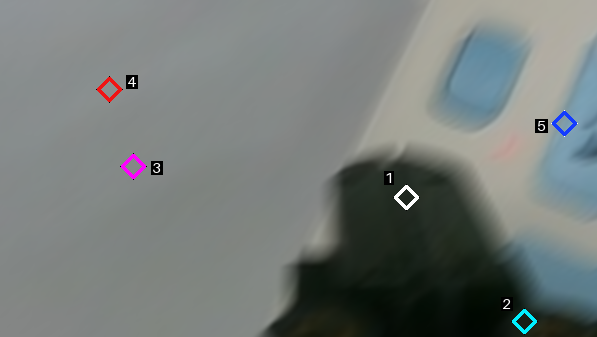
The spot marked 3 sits 17.5 cm from the camera.
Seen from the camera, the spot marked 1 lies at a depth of 9.5 cm.
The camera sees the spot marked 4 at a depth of 18.4 cm.
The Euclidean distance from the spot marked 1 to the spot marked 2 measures 2.7 cm.
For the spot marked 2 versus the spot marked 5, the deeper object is the spot marked 5.
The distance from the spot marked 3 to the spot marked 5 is 9.9 cm.
